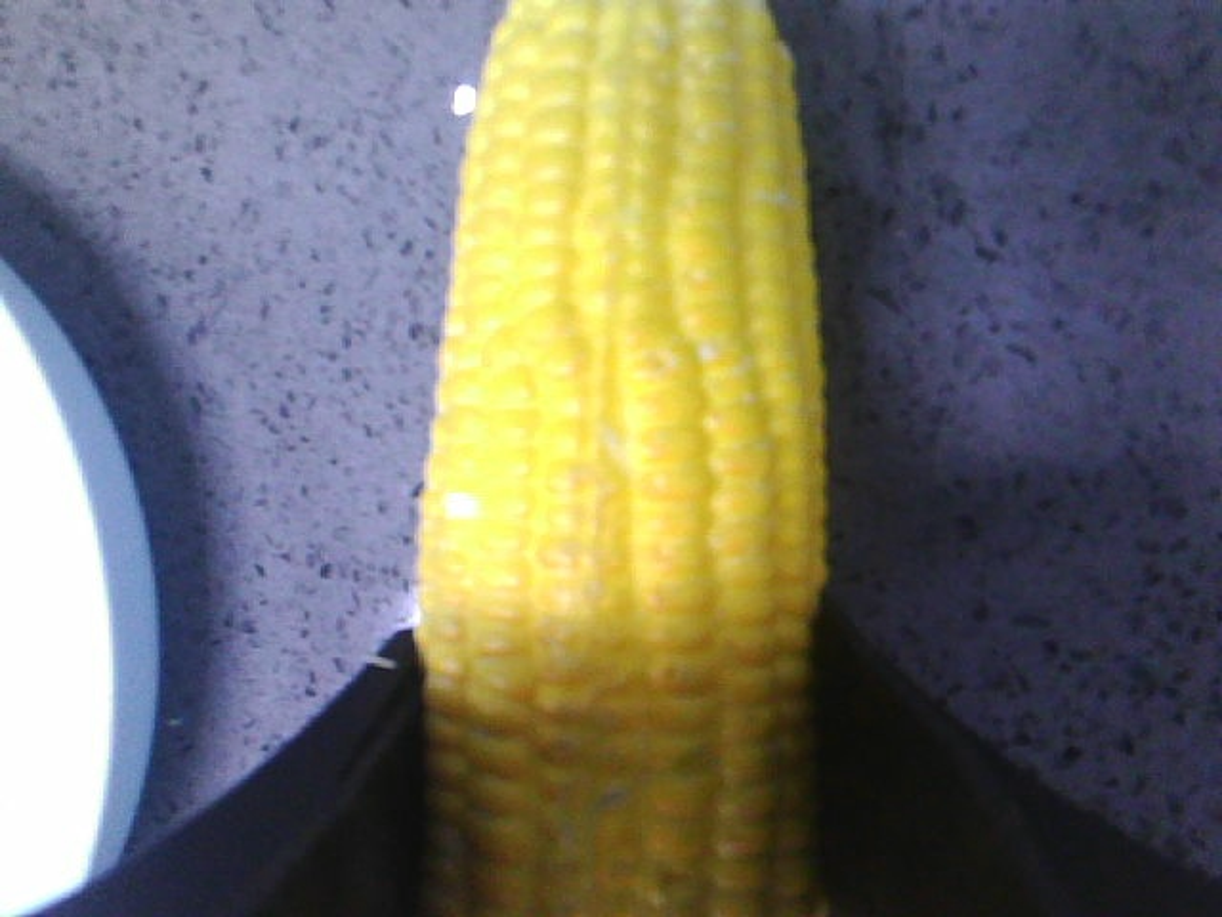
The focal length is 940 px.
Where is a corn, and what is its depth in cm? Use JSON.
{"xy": [621, 514], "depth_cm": 8.9}
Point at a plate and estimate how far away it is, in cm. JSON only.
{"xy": [79, 600], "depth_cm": 16.3}
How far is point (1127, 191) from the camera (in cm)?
12.4
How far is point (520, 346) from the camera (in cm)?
9.4
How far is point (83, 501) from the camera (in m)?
0.150
